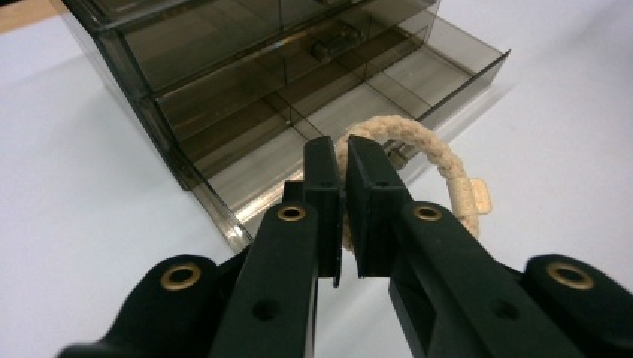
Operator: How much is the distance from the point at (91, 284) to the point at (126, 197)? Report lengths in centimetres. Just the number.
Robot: 5.2
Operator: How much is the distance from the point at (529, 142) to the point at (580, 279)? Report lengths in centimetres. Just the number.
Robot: 19.7
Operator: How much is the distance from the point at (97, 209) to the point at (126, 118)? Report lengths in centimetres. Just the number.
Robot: 7.5
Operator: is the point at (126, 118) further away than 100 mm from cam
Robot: Yes.
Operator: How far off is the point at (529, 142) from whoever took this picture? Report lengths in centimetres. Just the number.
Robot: 22.2
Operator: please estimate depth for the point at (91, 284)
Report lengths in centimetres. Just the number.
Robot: 16.7
